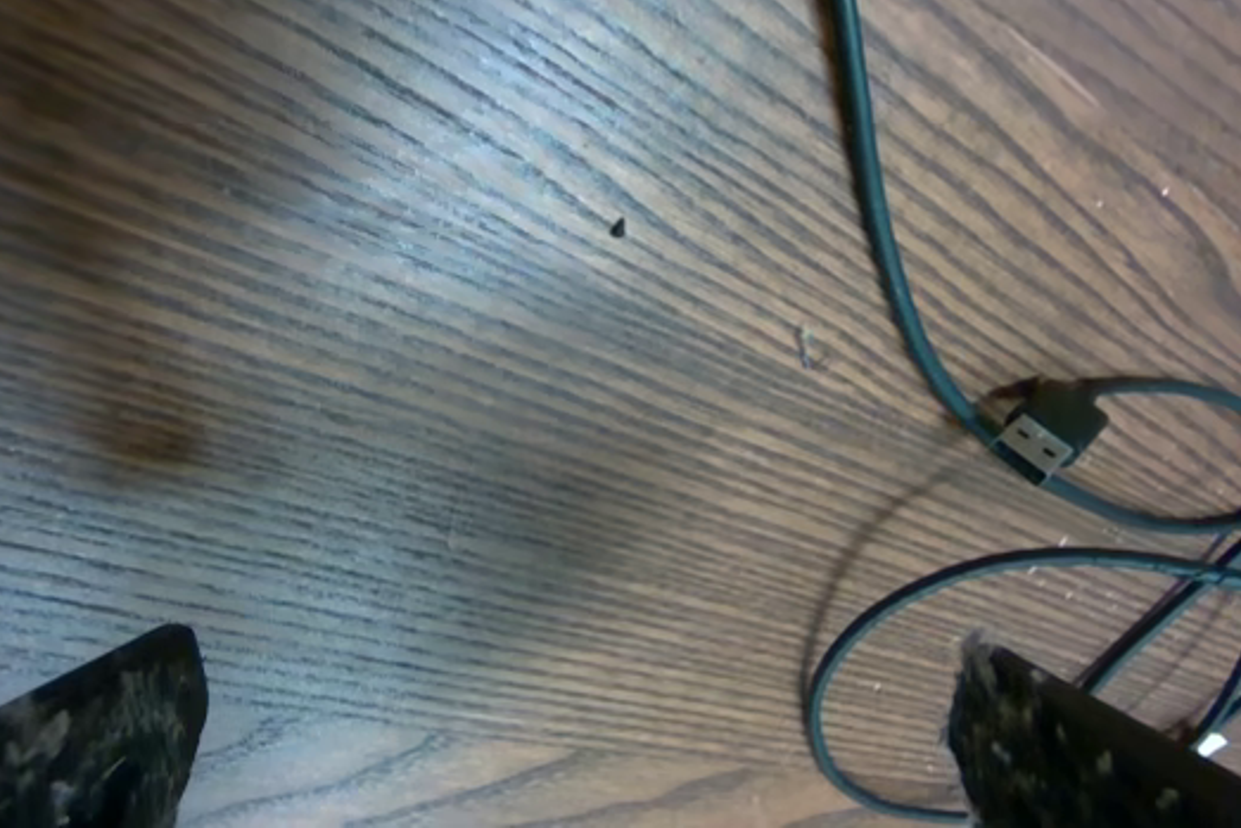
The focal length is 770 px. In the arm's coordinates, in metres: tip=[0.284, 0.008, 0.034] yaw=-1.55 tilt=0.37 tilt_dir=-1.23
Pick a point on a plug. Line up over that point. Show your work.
Plug: at (1052, 425)
Spot straight below the gripper: (492, 511)
Gap right in the picture ≈ 0.115 m
Gap up in the picture ≈ 0.007 m
Picture right, in the arm's axes = (cos(yaw), sin(yaw)) = (cos(-1.55), sin(-1.55)) = (0.021, -1.000)
Picture up, in the arm's axes = (-sin(yaw), cos(yaw)) = (1.000, 0.021)
Move = gap right * picture right + gap up * picture up = 0.115 * (0.021, -1.000) + 0.007 * (1.000, 0.021) = (0.009, -0.115) m
Goal = tip + move = (0.284, 0.008) + (0.009, -0.115) = (0.293, -0.107) m
Distance to move = sqrt(0.009^2 + (-0.115)^2) = 0.115 m
Lined up to begin with (within 0.02 m)? 0.115 >= 0.02, so no
